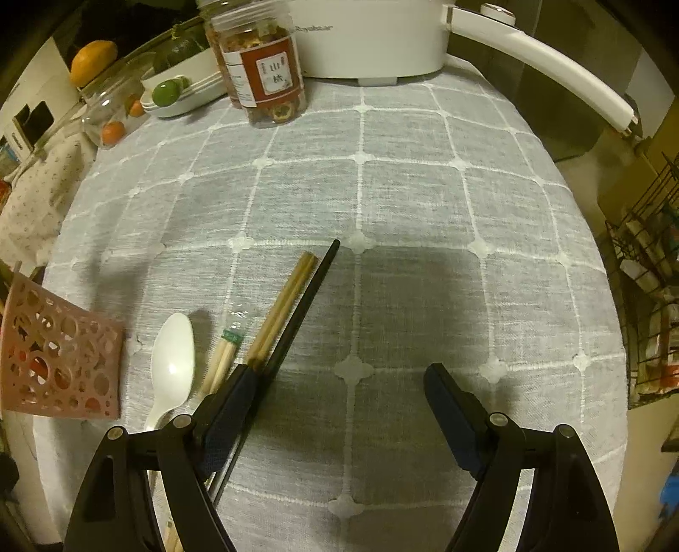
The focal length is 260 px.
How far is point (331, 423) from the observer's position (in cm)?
11.2

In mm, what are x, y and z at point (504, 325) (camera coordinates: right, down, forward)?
(87, 14, 119)

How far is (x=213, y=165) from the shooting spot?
17.4 centimetres

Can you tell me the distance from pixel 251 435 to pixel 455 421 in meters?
0.094

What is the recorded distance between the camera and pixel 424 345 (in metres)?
0.121

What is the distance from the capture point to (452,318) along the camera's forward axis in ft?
0.406

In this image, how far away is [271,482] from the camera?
102 millimetres

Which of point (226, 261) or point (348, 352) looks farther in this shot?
point (226, 261)

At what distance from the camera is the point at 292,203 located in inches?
6.06

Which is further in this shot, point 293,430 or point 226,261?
point 226,261

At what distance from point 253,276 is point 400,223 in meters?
0.088

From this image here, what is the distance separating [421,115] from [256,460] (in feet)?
0.890

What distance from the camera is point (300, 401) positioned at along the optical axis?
0.116m

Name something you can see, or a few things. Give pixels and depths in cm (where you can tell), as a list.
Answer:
- pink basket [54, 361]
- white spoon [175, 361]: 11.0 cm
- white pot [372, 37]
- grey checked tablecloth [424, 203]: 14.7 cm
- black chopstick [306, 297]: 13.3 cm

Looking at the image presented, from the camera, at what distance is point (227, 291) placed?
0.451 ft

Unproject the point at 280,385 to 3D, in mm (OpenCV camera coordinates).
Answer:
(-29, 42, 119)

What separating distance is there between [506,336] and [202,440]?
143mm

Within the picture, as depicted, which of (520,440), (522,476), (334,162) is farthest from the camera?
(334,162)
